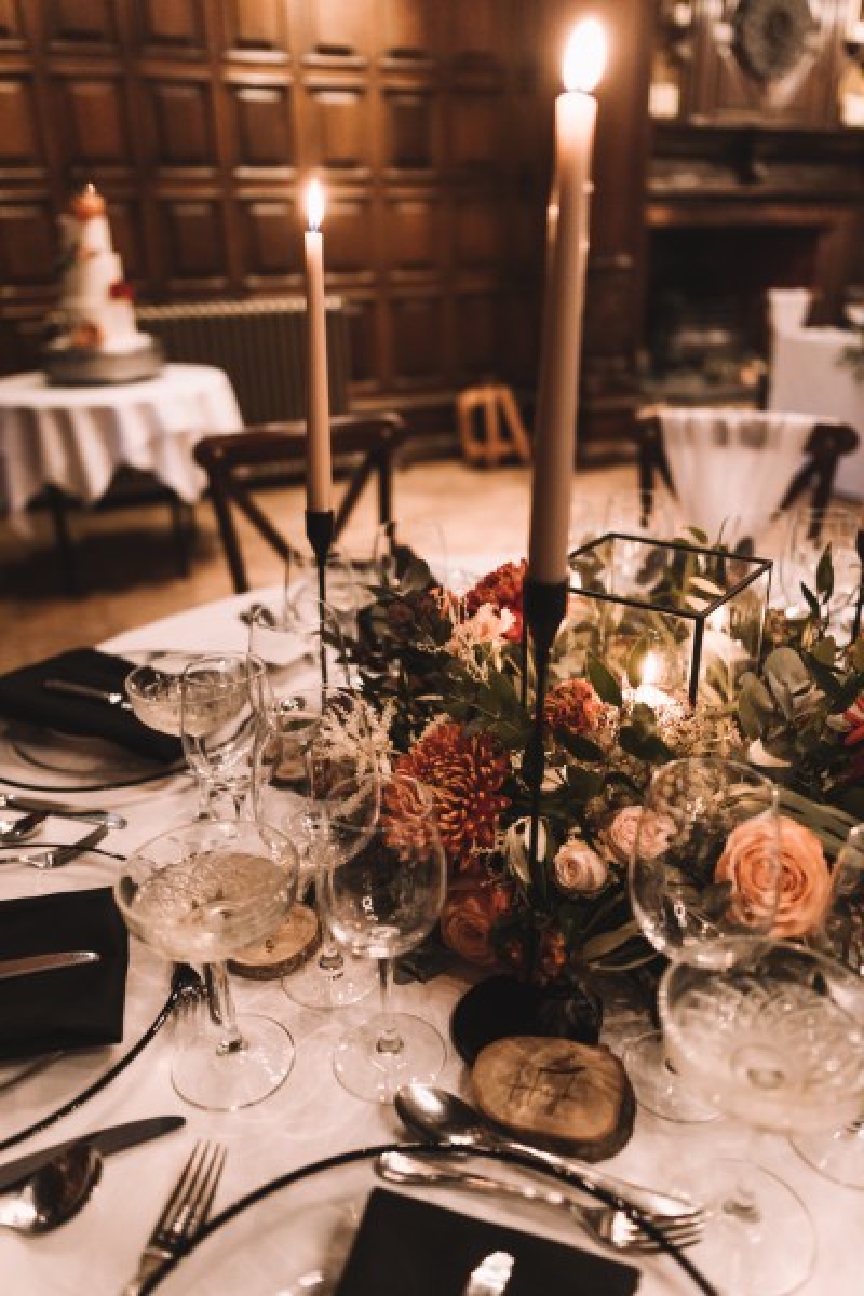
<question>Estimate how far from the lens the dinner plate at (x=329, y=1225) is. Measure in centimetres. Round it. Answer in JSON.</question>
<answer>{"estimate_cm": 75}</answer>
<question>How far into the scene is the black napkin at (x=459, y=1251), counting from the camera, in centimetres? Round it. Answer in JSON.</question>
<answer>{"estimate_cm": 73}</answer>
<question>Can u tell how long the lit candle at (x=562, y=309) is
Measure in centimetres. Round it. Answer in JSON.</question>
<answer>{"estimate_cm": 28}</answer>
